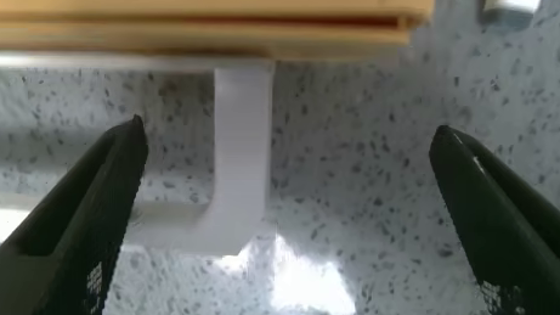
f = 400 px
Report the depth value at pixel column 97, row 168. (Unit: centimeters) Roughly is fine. Depth: 10 centimeters.
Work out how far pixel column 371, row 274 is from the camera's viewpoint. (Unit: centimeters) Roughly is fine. It's about 16 centimeters away.
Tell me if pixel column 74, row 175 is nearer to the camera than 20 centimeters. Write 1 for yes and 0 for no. 1
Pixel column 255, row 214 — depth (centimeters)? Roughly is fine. 11 centimeters from the camera.
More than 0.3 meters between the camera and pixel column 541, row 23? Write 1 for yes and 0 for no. 0
